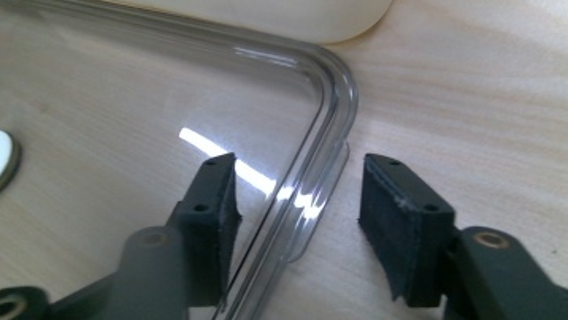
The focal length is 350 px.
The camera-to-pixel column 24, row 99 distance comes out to 7 in.
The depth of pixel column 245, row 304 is 4 in.
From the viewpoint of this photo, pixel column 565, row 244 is 4 in away.
